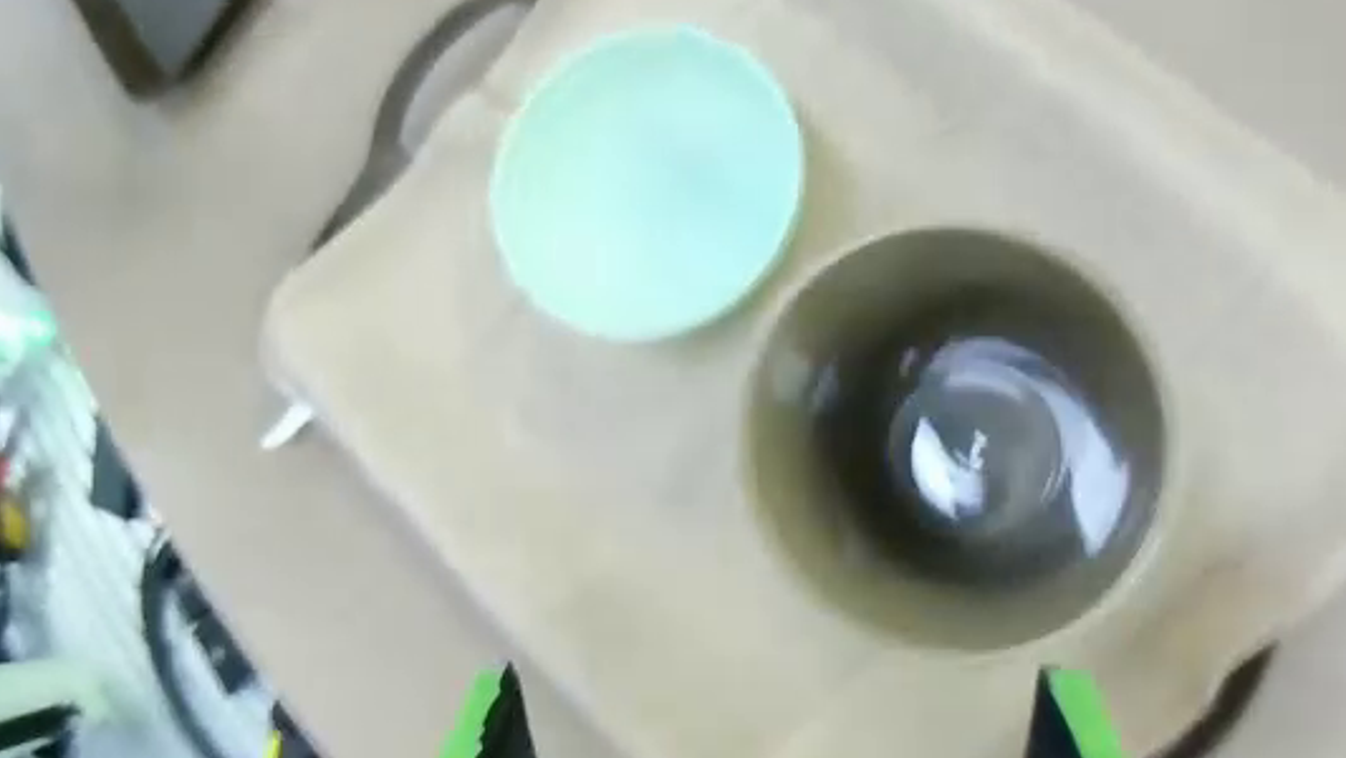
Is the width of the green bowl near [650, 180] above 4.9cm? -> Yes
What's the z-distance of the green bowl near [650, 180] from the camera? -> Approx. 30.6cm
